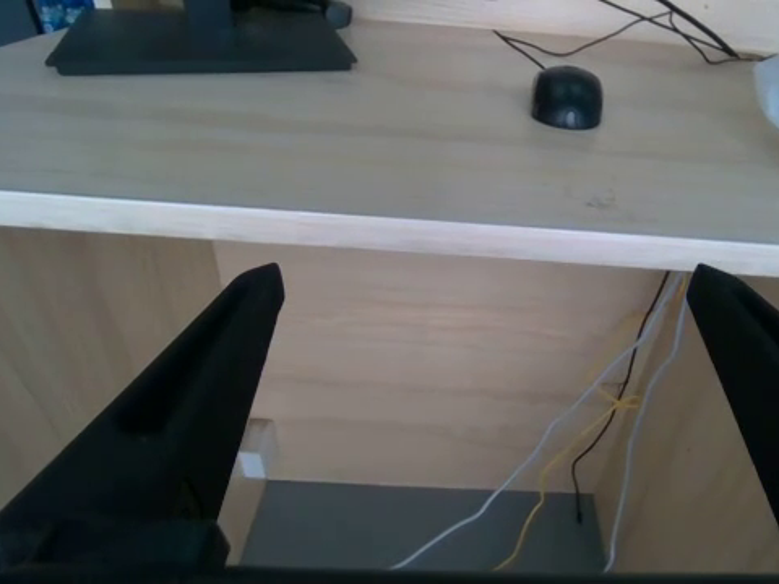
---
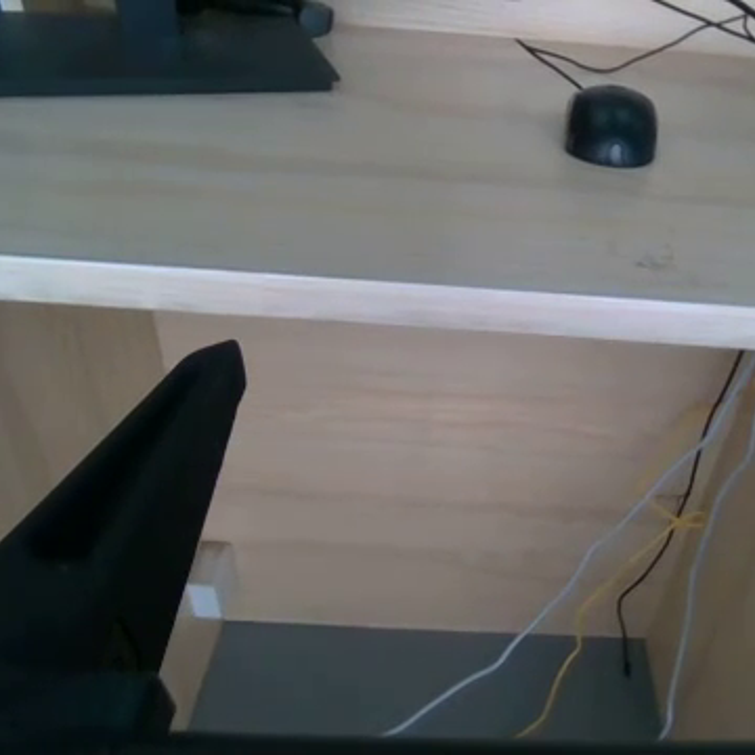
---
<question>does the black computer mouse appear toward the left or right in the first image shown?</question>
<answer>Right.</answer>
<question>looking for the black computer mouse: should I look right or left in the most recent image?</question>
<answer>Right.</answer>
